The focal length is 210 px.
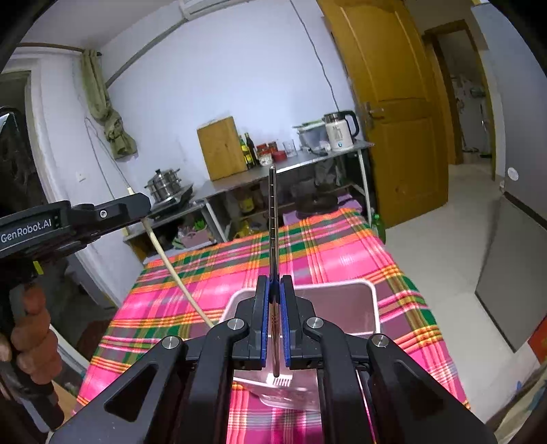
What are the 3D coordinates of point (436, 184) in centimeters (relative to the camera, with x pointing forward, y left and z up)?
(136.8, -140.8, 38.4)

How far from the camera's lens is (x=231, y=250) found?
1.958ft

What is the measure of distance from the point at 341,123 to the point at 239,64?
929mm

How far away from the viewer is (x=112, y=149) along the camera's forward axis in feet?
4.267

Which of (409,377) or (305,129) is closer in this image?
(409,377)

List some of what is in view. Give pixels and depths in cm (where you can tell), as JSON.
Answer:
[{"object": "thin metal utensil", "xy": [271, 212]}, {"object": "holder", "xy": [372, 303], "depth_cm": 15.8}]

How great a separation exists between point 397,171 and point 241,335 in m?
1.604

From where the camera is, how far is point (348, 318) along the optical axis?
0.198 metres

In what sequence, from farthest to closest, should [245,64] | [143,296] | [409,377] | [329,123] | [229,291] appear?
[245,64], [329,123], [143,296], [229,291], [409,377]

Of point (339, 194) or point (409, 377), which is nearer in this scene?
point (409, 377)

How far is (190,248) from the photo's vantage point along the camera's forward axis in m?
1.368

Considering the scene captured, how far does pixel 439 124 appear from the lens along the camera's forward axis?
1.128 metres

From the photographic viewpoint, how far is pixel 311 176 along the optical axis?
1564mm

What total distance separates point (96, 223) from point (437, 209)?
214.0cm

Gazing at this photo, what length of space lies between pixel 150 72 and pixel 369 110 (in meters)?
1.727

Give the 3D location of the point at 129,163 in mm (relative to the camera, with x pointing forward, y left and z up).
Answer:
(1496, 1271, 585)

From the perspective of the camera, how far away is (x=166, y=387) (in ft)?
0.147

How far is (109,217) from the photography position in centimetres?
10.7
